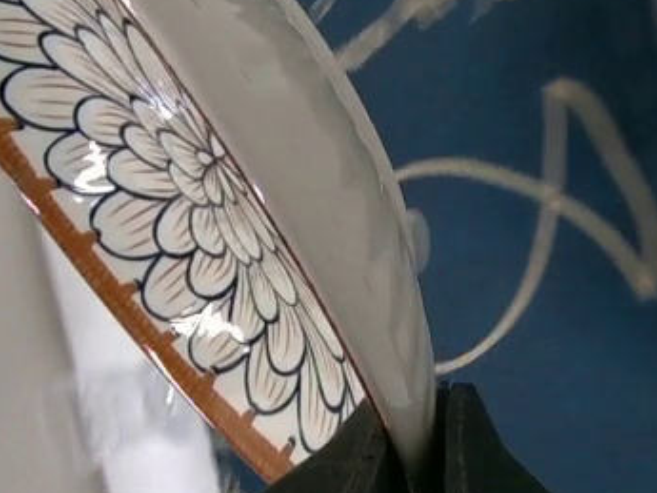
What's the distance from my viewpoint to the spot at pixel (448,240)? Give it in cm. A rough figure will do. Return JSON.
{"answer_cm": 37}
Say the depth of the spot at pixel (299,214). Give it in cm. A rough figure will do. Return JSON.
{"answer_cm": 10}
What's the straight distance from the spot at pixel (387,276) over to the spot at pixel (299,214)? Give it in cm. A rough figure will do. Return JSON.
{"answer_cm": 2}
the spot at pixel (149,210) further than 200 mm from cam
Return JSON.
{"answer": true}
